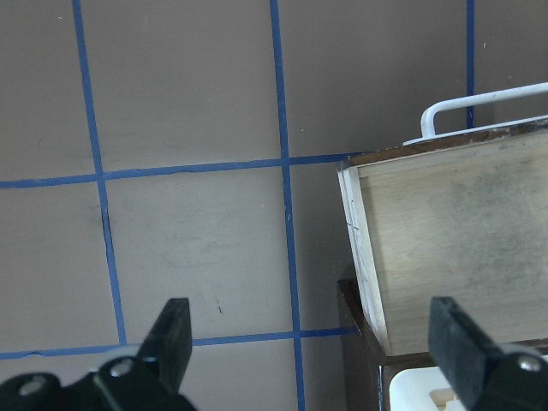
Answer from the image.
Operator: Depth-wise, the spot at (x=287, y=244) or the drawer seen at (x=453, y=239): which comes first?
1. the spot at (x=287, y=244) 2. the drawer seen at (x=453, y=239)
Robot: 2. the drawer seen at (x=453, y=239)
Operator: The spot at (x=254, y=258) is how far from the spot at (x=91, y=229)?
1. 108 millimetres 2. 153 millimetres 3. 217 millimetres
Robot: 3. 217 millimetres
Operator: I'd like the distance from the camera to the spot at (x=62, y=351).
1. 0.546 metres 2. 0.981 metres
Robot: 1. 0.546 metres
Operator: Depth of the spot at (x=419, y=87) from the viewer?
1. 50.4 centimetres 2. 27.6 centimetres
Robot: 1. 50.4 centimetres
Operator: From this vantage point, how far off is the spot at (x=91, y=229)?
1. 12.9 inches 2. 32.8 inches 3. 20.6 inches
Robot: 3. 20.6 inches
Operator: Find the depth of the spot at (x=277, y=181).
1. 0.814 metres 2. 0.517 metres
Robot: 2. 0.517 metres
